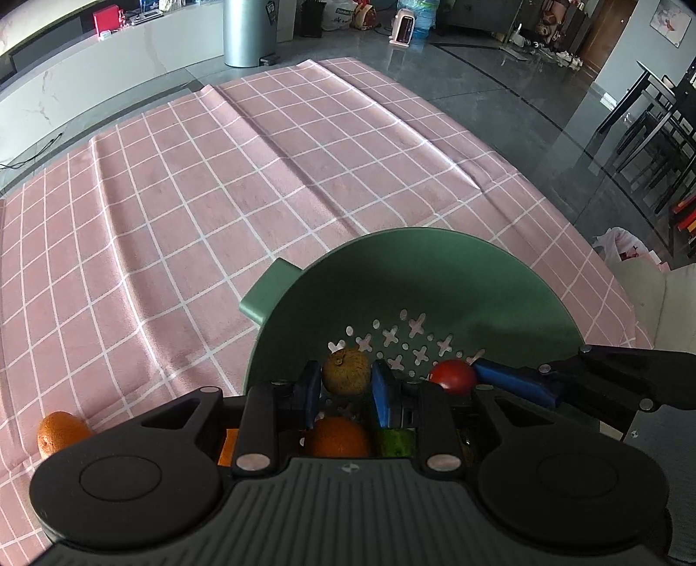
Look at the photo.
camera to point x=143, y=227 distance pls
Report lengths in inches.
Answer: 9.5 inches
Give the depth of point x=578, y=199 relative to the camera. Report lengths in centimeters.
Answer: 110.6 centimeters
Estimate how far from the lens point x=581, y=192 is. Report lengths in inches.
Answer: 45.0 inches
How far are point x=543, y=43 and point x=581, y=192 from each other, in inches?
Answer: 143.6 inches
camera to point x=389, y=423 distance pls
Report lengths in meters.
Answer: 0.100 meters
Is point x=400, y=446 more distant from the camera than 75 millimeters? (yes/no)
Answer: yes
